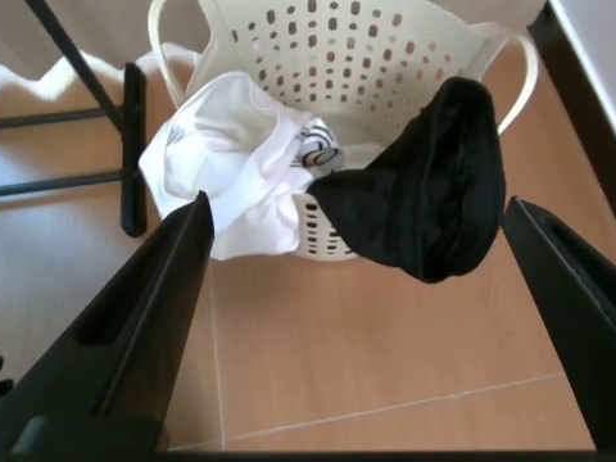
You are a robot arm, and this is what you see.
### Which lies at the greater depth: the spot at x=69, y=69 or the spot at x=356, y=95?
spot at x=69, y=69

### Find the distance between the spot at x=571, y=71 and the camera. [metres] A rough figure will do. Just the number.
0.88

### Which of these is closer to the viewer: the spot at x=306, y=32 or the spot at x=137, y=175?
spot at x=306, y=32

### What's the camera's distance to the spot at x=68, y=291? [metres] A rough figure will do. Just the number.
0.78

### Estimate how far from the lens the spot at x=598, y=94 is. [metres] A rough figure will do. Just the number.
0.82

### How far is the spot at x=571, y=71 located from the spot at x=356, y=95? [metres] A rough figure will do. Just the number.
0.50

